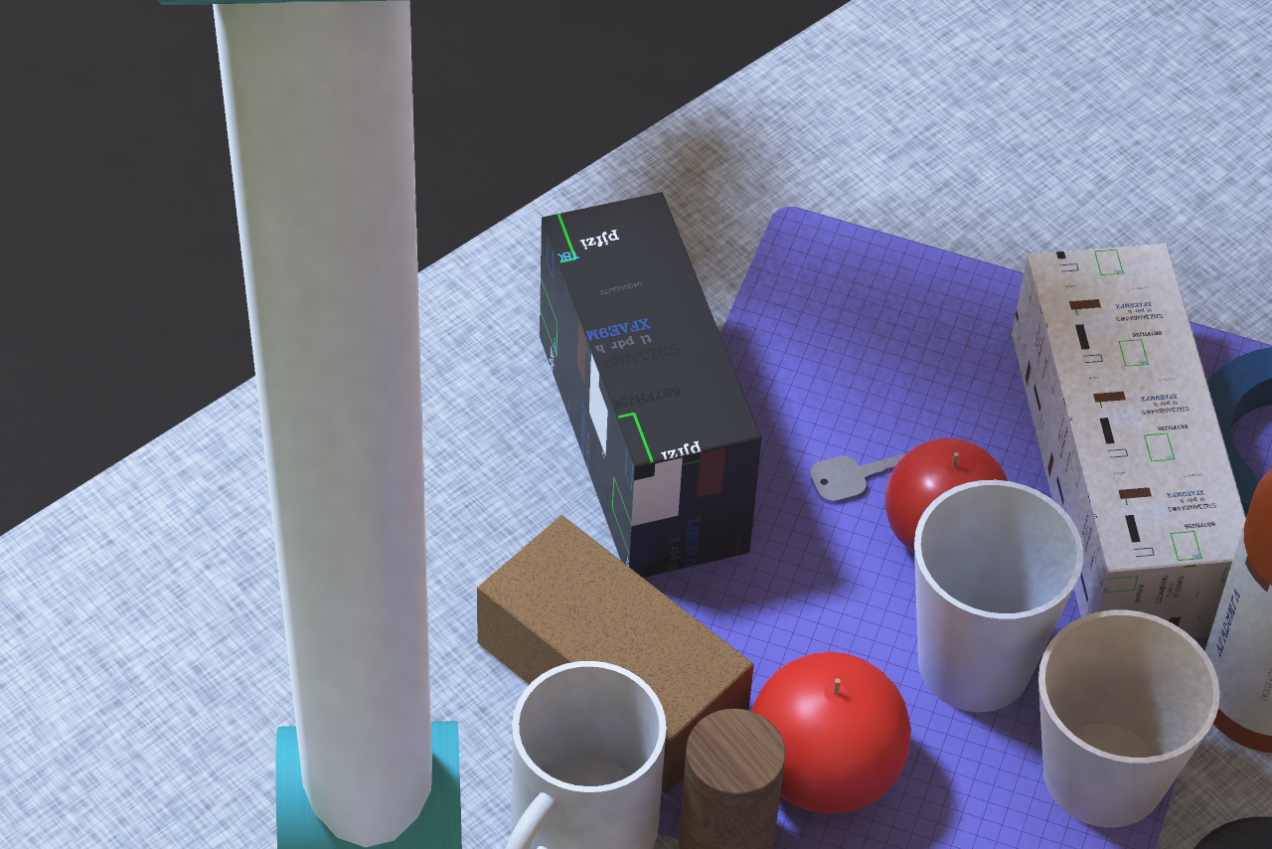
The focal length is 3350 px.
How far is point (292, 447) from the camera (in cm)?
109.8
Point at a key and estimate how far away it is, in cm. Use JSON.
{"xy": [846, 477], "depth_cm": 170.3}
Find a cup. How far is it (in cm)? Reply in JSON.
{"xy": [1123, 711], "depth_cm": 161.1}
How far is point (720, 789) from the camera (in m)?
1.500
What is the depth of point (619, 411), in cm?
160.6
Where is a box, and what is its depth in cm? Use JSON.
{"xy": [609, 623], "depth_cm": 159.0}
